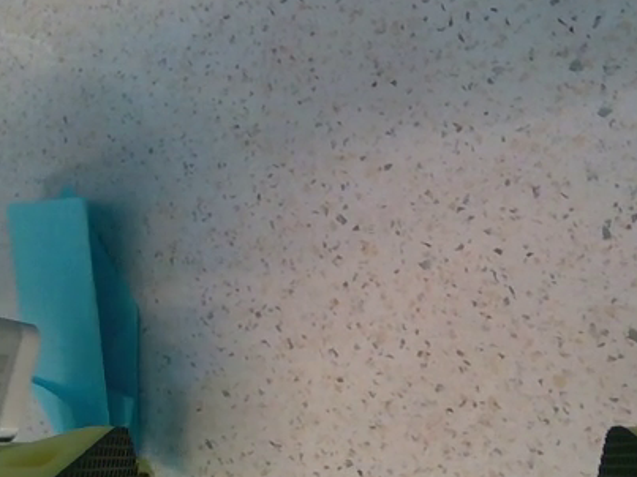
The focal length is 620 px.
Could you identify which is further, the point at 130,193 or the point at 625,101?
the point at 130,193

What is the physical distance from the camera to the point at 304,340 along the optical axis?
0.25 meters

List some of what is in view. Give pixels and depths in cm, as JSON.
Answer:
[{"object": "plane", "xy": [70, 294], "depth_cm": 32.0}]

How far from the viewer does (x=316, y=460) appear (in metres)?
0.25

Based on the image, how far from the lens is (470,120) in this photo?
0.21m

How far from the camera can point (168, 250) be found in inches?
11.95

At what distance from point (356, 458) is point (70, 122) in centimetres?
24.6

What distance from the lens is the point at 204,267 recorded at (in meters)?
0.29

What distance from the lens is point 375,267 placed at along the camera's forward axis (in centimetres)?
23.2

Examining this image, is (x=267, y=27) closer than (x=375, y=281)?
No

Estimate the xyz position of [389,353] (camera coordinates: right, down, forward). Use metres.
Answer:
(0.026, 0.042, 0.227)

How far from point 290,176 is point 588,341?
132 millimetres

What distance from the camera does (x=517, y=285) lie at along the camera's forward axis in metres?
0.20

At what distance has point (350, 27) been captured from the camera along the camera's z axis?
0.24m

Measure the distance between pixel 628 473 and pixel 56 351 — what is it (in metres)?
0.31

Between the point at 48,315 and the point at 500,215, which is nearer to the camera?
the point at 500,215

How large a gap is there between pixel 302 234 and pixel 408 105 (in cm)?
6.8

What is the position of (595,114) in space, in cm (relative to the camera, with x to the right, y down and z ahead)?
(8.5, -3.8, 18.4)
